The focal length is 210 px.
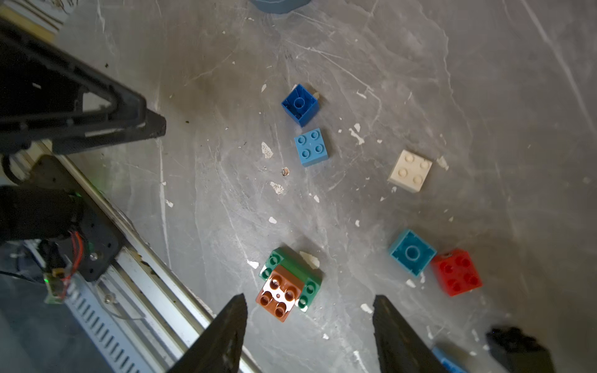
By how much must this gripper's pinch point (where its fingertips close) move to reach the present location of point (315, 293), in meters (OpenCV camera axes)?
(0.010, 0.053, 0.126)

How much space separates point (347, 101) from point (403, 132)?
76mm

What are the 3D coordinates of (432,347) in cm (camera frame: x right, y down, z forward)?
(13.1, 15.4, 21.7)

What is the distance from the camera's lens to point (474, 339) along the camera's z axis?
0.212 meters

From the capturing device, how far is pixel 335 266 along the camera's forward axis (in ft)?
0.789

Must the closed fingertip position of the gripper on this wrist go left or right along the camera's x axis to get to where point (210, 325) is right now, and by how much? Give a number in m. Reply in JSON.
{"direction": "left", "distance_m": 0.034}

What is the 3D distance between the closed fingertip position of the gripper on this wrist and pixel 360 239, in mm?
158

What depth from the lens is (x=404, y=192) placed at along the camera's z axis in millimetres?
239

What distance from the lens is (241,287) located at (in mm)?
254

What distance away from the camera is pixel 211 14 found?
30.9 centimetres

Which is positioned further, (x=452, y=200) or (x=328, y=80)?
(x=328, y=80)

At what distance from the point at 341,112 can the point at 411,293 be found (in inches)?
8.19

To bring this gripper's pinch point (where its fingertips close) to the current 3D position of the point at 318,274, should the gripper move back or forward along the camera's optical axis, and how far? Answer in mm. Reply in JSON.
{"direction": "forward", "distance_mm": 147}

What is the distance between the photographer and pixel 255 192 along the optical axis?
0.266 metres

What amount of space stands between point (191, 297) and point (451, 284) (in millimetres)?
290

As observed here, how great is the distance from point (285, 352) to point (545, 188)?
0.324m

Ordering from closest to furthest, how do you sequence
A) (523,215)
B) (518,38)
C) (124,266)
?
(523,215) < (518,38) < (124,266)

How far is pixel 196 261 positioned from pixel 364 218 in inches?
8.43

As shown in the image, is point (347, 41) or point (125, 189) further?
point (125, 189)

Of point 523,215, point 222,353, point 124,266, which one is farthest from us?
point 124,266

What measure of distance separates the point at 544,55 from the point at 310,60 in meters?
0.266

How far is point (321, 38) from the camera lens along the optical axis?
0.278 metres

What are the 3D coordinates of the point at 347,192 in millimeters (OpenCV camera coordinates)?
(50, 5, 249)

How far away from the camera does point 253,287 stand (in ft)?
0.825

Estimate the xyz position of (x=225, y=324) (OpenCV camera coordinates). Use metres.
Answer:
(-0.029, 0.046, 0.076)

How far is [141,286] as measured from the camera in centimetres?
27.1

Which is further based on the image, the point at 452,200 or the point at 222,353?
the point at 452,200
